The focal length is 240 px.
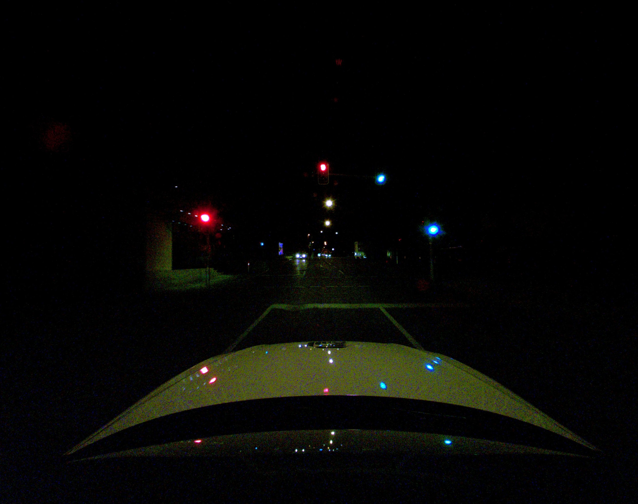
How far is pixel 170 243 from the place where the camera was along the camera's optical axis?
10425 mm

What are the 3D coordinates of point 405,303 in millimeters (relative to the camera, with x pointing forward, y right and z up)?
(6846, 2344, -1495)

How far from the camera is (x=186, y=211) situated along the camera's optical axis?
1002 cm

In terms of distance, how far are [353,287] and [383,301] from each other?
291 cm

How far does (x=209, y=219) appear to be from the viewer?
1088 cm

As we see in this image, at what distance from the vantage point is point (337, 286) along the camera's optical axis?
10.3 m

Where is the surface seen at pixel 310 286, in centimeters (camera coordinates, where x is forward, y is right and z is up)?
(1056, -59, -155)

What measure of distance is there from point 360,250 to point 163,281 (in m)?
27.6

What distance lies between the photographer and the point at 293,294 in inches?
338

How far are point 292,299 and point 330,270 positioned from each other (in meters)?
11.7

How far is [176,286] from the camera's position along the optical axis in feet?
33.1

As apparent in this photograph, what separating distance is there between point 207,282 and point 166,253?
2018 mm

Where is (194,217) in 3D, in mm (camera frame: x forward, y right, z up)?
(11197, -6045, 1540)

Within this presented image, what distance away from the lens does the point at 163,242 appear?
32.7 feet

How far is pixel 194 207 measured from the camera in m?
12.4

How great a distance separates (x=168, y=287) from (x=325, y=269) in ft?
39.4

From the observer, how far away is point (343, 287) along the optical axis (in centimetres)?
1001
